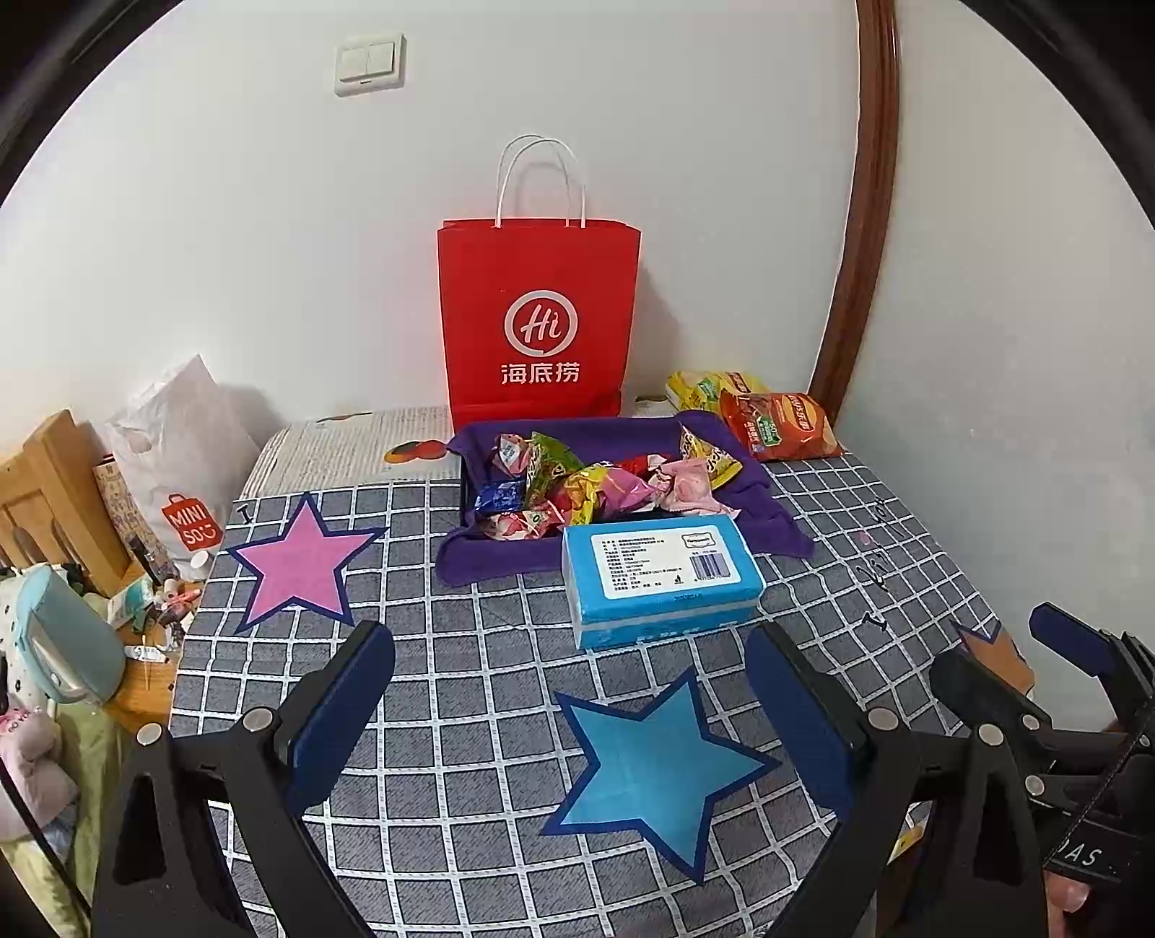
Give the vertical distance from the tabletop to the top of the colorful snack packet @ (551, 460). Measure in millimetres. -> 77mm
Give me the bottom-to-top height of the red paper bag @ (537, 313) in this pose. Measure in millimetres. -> 265mm
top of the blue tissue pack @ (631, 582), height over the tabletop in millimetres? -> 57mm
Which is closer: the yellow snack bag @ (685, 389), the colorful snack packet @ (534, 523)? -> the colorful snack packet
